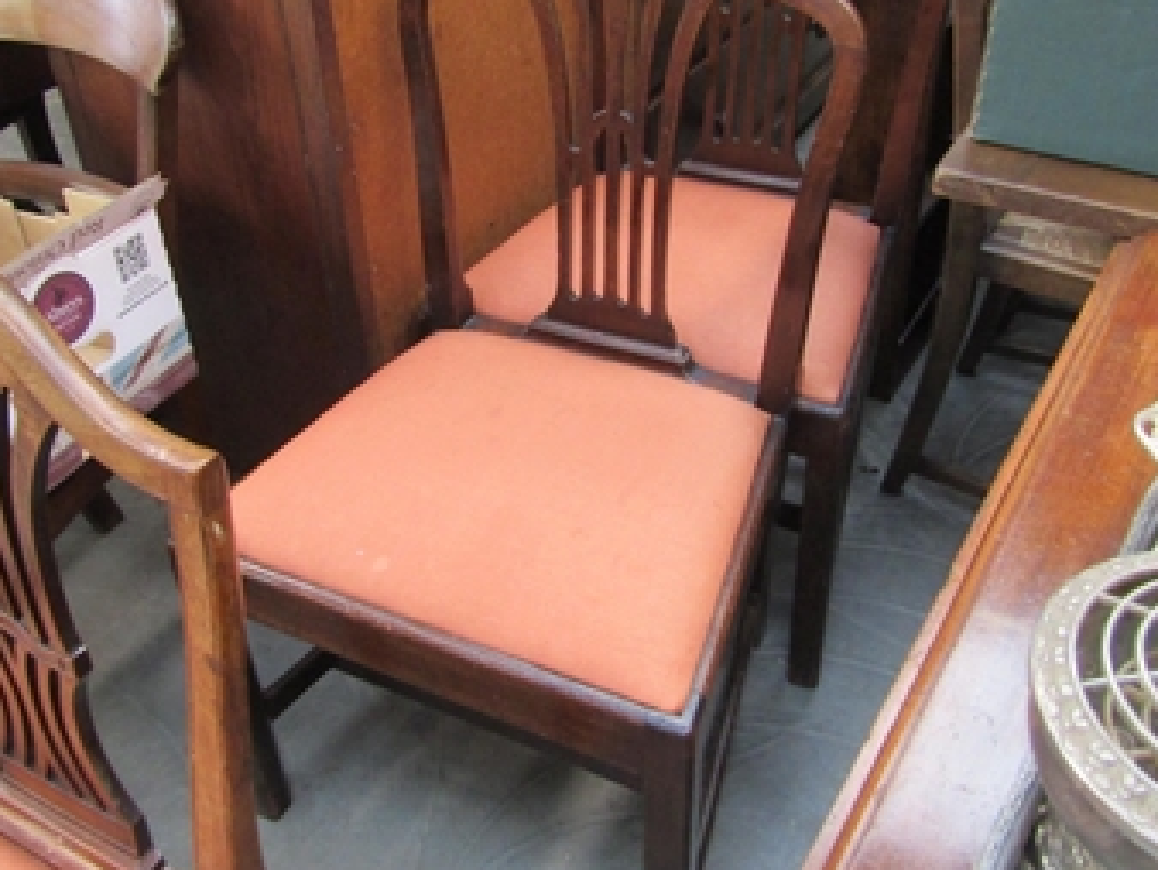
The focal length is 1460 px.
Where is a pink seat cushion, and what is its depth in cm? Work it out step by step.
Pixel: (522, 505)
Opposite edges: (248, 477), (734, 532)
Apparent size = √((734 − 248)² + (532 − 477)²) = 489 px
Actual size ≈ 41.2 cm
Distance = focal length × actual size ÷ apparent size = 1460 × 41.2 ÷ 489 = 123.0 cm
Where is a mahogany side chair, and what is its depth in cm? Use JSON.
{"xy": [594, 399], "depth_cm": 132.4}
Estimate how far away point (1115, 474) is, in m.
0.911
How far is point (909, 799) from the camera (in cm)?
77.8
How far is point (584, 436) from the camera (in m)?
1.282
